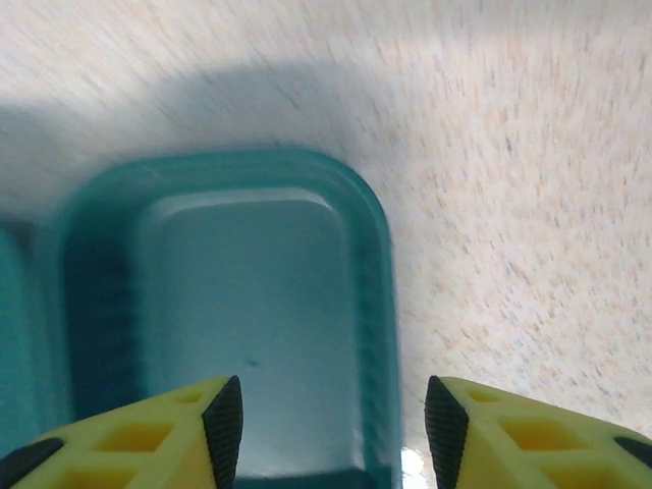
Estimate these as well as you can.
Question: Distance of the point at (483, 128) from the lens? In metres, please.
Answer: Approx. 0.249 metres

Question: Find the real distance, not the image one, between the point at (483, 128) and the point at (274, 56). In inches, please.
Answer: Approx. 5.4 inches

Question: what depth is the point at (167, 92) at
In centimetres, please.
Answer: Approx. 24.8 centimetres

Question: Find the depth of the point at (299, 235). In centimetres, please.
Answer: Approx. 24.7 centimetres

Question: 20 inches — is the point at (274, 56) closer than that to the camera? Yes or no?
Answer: Yes

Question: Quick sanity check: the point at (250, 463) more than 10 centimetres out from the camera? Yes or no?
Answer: Yes

